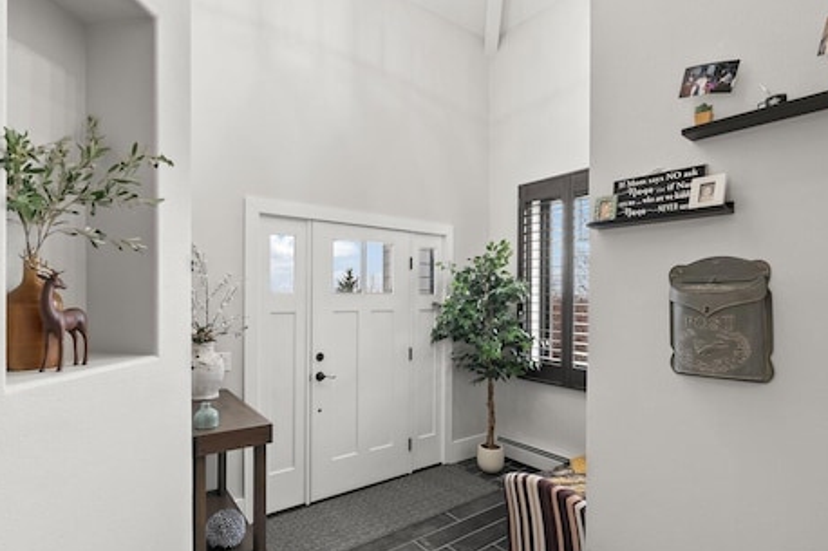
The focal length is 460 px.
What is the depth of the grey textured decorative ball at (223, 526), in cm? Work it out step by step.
Endpoints: (226, 507), (226, 549)
Actual size: about 20.2 cm
Size in pixels = 549 - 507 = 42 px
Depth = focal length * actual size / size in pixels = 460 * 20.2 / 42 = 221.2 cm
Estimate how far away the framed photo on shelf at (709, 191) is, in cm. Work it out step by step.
Endpoints: (689, 190), (726, 190)
Actual size: about 12.0 cm
Size in pixels = 726 - 689 = 37 px
Depth = focal length * actual size / size in pixels = 460 * 12.0 / 37 = 149.2 cm
